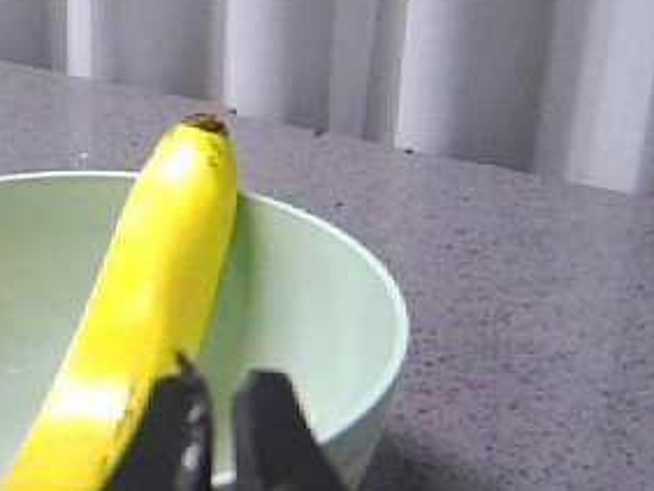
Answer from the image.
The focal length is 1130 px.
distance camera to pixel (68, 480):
0.316 meters
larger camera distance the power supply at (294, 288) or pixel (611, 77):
not in view
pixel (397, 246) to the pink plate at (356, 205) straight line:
not found
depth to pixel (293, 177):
0.685 meters
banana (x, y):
(131, 320)
